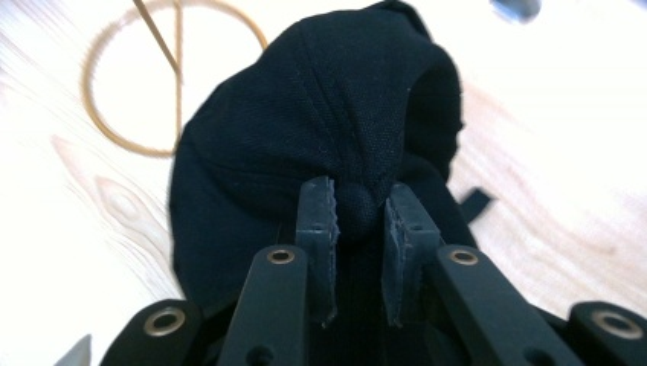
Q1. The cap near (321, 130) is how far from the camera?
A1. ~0.106m

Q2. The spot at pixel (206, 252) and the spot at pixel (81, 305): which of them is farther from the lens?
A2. The spot at pixel (81, 305)

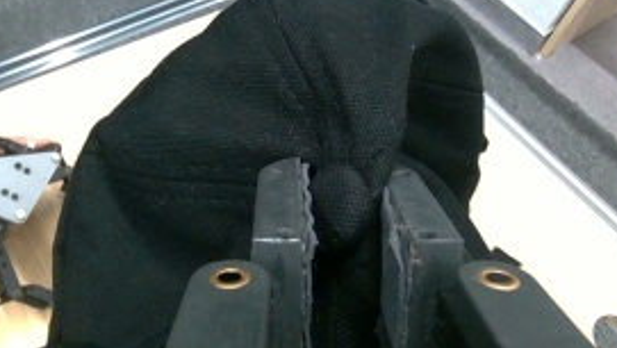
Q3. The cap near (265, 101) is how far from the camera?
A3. ~0.120m

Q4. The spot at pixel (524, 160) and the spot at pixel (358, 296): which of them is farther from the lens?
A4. The spot at pixel (524, 160)

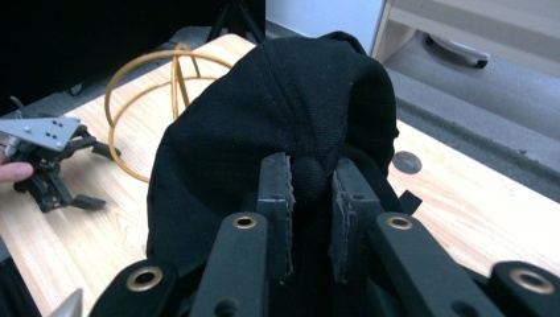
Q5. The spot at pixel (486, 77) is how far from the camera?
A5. ~1.651m

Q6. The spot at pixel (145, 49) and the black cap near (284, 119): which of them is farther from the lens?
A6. The spot at pixel (145, 49)

